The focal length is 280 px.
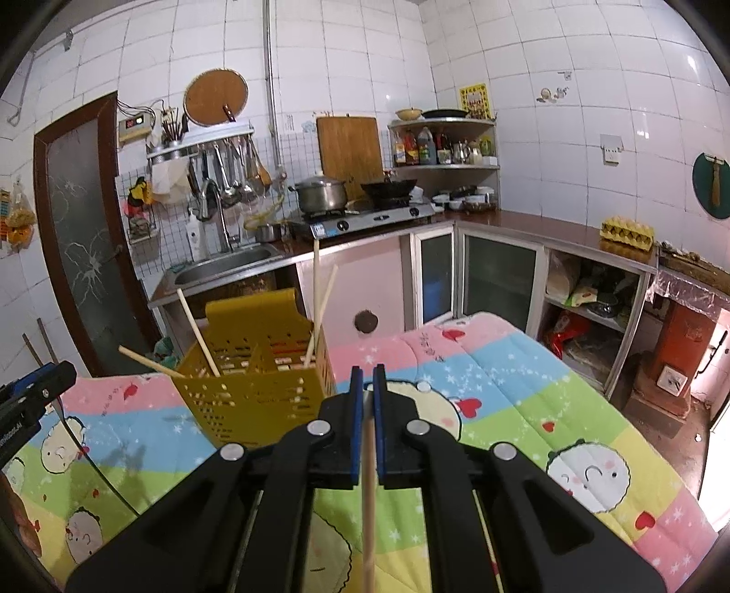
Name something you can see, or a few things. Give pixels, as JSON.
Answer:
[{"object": "wooden chopstick", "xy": [368, 511]}]

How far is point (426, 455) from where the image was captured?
69 mm

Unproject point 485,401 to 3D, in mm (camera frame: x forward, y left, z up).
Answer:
(305, -145, -123)

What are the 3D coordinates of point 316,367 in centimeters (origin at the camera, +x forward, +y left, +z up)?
(22.4, 4.0, -5.6)

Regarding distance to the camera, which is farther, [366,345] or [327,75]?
[327,75]

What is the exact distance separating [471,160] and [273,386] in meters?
1.862

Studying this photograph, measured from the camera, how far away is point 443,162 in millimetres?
1693

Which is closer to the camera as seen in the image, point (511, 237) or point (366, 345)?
point (366, 345)

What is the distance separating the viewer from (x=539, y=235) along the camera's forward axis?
1.073 meters

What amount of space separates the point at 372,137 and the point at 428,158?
0.405 metres

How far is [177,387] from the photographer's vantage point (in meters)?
0.223

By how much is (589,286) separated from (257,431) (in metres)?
1.455

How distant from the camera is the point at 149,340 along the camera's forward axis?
131.4cm

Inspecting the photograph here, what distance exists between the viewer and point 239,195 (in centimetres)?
129.1

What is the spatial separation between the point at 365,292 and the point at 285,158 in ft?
2.993

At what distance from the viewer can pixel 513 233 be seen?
1184mm

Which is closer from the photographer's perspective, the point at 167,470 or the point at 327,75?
the point at 167,470

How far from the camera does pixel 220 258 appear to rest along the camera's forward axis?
3.998 feet
